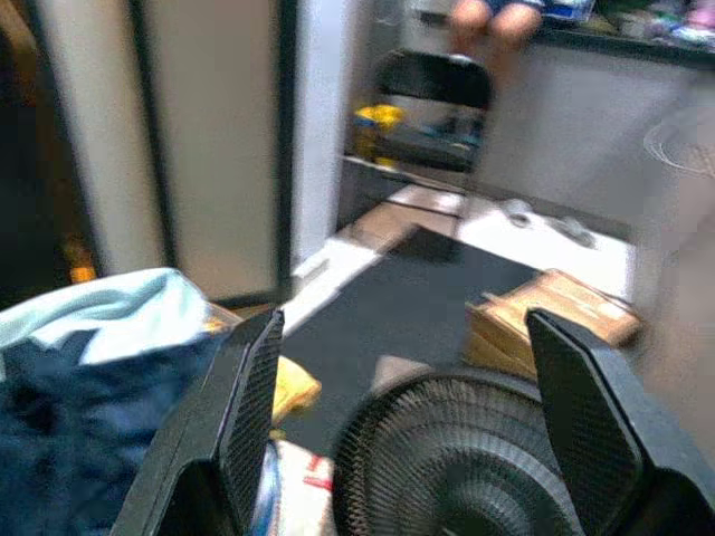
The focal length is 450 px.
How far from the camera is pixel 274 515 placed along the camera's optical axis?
0.370 metres

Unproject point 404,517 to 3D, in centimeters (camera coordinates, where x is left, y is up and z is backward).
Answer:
(-4.7, -25.9, -46.6)

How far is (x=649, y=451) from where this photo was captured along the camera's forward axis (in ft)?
0.218

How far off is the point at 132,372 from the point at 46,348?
111 mm

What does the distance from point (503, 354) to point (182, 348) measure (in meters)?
0.949

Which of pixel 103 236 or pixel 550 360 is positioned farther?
pixel 103 236

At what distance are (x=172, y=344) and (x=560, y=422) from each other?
1.010 feet

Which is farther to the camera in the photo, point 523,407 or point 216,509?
point 523,407

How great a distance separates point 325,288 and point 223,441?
4.579 ft

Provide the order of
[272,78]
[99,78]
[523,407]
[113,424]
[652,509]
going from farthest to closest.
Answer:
[272,78]
[99,78]
[523,407]
[113,424]
[652,509]

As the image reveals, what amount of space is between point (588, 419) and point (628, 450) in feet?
0.042

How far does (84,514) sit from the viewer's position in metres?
0.273

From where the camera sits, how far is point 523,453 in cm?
40.2

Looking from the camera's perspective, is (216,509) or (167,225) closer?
(216,509)

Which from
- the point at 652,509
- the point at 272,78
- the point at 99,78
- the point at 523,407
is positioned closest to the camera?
the point at 652,509

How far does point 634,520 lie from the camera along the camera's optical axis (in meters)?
0.072

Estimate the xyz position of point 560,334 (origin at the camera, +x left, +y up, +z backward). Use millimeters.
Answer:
(-42, -14, -95)

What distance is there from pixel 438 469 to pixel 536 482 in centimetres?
9.1

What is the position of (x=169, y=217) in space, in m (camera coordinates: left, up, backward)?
(0.450, 0.115, -1.070)

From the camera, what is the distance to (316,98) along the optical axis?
1.147 metres

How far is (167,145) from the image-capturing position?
99.3 cm

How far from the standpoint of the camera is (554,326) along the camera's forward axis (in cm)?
10.0

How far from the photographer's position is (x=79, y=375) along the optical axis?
0.282m
